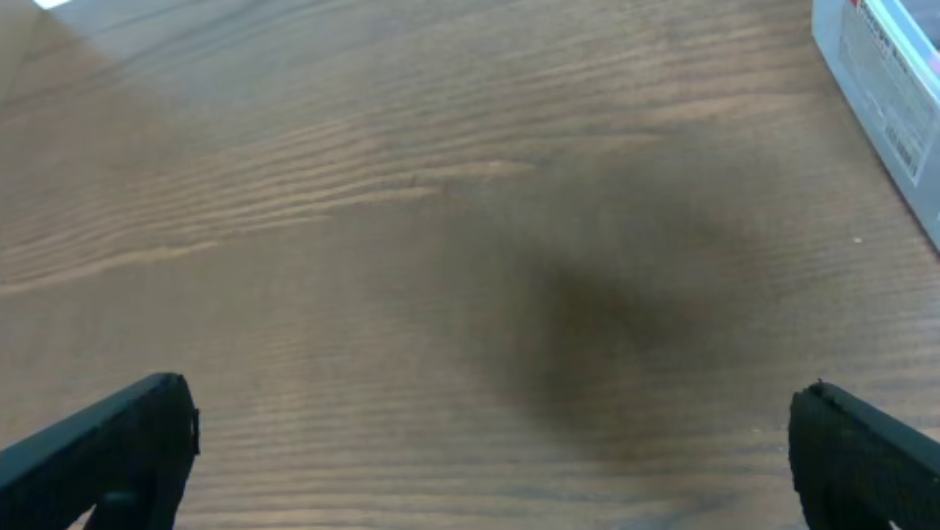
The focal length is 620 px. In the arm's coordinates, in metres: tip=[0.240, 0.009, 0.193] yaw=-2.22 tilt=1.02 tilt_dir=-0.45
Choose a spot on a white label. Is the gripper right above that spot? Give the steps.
White label: at (899, 101)
Going straight down, the gripper lands at: (634, 506)
Offset right in the image ≈ 0.129 m
Offset up in the image ≈ 0.142 m
Image right, in the arm's axes = (cos(yaw), sin(yaw)) = (cos(-2.22), sin(-2.22)) = (-0.605, -0.797)
Image up, in the arm's axes = (-sin(yaw), cos(yaw)) = (0.797, -0.605)
Move = offset right × image right + offset up × image up = 0.129 × (-0.605, -0.797) + 0.142 × (0.797, -0.605) = (0.035, -0.189) m
Goal = tip + move = (0.240, 0.009) + (0.035, -0.189) = (0.275, -0.180) m
Distance to move = √(0.035² + (-0.189)²) = 0.192 m
Lined up (within 0.02 m)? 0.192 ≥ 0.02, so no
